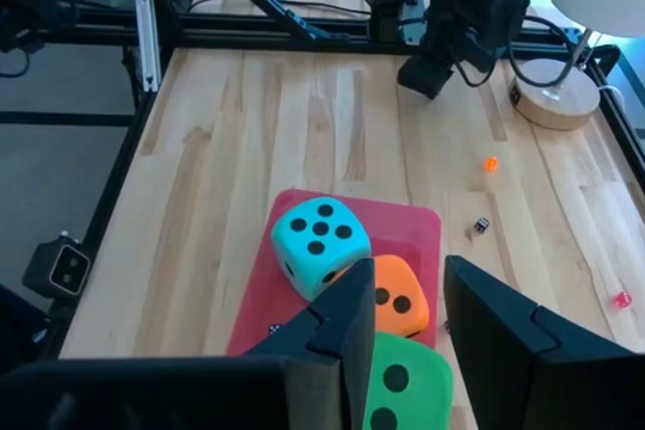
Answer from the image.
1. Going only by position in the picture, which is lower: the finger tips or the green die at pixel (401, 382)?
The green die at pixel (401, 382).
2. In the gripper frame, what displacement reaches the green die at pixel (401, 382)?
0.4 centimeters to the right; 13.4 centimeters down; 9.9 centimeters forward.
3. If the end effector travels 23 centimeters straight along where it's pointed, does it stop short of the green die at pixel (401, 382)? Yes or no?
No.
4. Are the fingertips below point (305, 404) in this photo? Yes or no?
No.
